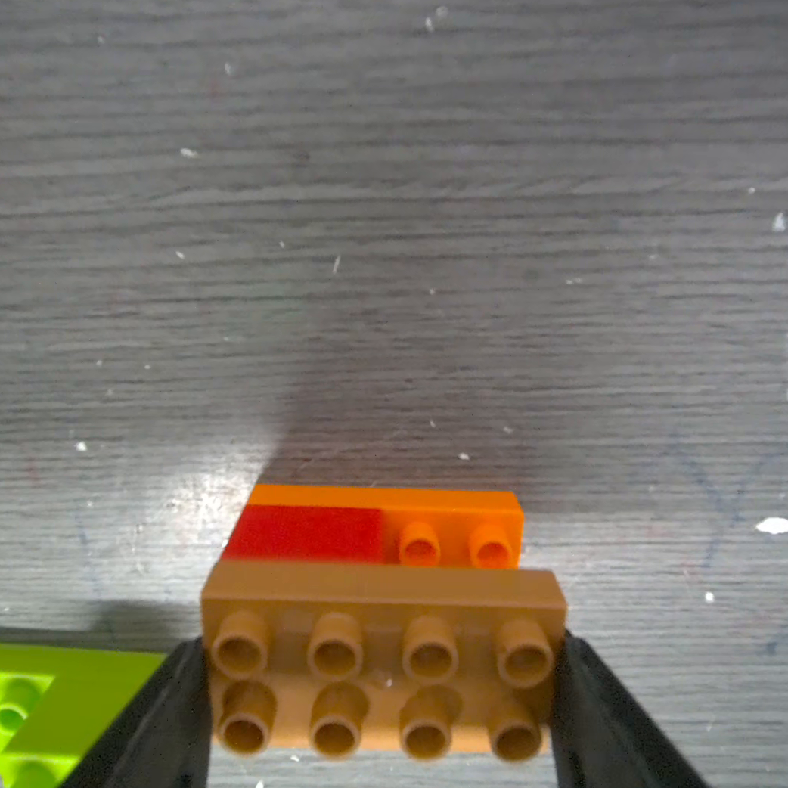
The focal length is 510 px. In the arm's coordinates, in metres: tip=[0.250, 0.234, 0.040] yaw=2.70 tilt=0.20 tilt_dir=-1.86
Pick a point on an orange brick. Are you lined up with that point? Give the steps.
Orange brick: at (446, 538)
Where the gripper would land: (399, 664)
Error right in the image: about 0.010 m
Error up in the image: about 0.015 m
Image right, in the arm's axes = (cos(yaw), sin(yaw)) = (cos(2.70), sin(2.70)) = (-0.904, 0.427)
Image up, in the arm's axes = (-sin(yaw), cos(yaw)) = (-0.427, -0.904)
Move = error right * image right + error up * image up = 0.010 * (-0.904, 0.427) + 0.015 * (-0.427, -0.904) = (-0.015, -0.009) m
New position = tip + move = (0.250, 0.234) + (-0.015, -0.009) = (0.235, 0.225) m
Distance to move = sqrt((-0.015)^2 + (-0.009)^2) = 0.017 m
Lined up (within 0.02 m)? 0.017 < 0.02, so yes
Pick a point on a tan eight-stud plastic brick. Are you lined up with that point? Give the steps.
Tan eight-stud plastic brick: at (382, 670)
Where the gripper would land: (399, 664)
Error right in the image: about -0.002 m
Error up in the image: about 0.007 m
Image right, in the arm's axes = (cos(yaw), sin(yaw)) = (cos(2.70), sin(2.70)) = (-0.904, 0.427)
Image up, in the arm's axes = (-sin(yaw), cos(yaw)) = (-0.427, -0.904)
Move = error right * image right + error up * image up = -0.002 * (-0.904, 0.427) + 0.007 * (-0.427, -0.904) = (-0.001, -0.007) m
New position = tip + move = (0.250, 0.234) + (-0.001, -0.007) = (0.249, 0.227) m
Distance to move = sqrt((-0.001)^2 + (-0.007)^2) = 0.007 m
Lined up (within 0.02 m)? 0.007 < 0.02, so yes
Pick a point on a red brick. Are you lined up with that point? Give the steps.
Red brick: at (302, 534)
Where the gripper would land: (399, 664)
Error right in the image: about -0.019 m
Error up in the image: about 0.020 m
Image right, in the arm's axes = (cos(yaw), sin(yaw)) = (cos(2.70), sin(2.70)) = (-0.904, 0.427)
Image up, in the arm's axes = (-sin(yaw), cos(yaw)) = (-0.427, -0.904)
Move = error right * image right + error up * image up = -0.019 * (-0.904, 0.427) + 0.020 * (-0.427, -0.904) = (0.009, -0.026) m
New position = tip + move = (0.250, 0.234) + (0.009, -0.026) = (0.259, 0.208) m
Distance to move = sqrt(0.009^2 + (-0.026)^2) = 0.028 m
Lined up (within 0.02 m)? 0.028 >= 0.02, so no
